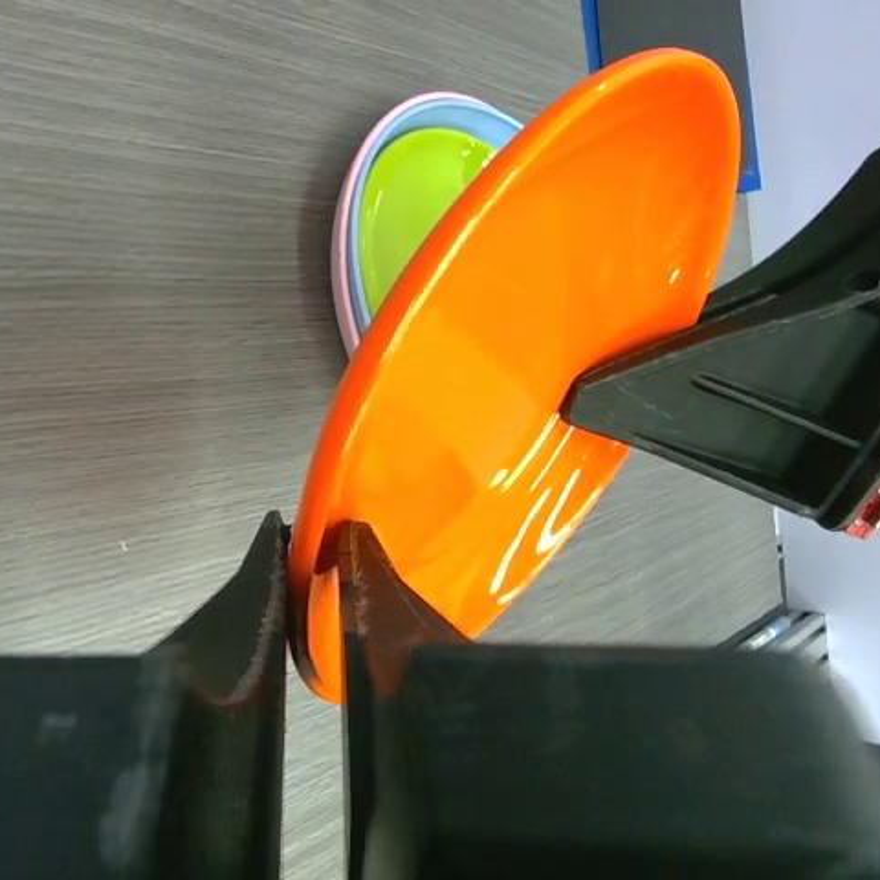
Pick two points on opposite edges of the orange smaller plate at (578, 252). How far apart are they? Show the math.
Actual size ≈ 13.6 cm
Opposite edges: (327, 697), (685, 52)
Size in pixels = sqrt((685 - 327)^2 + (697 - 52)^2) = 738 px
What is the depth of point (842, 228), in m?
0.20
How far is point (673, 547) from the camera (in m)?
0.54
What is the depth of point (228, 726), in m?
0.05
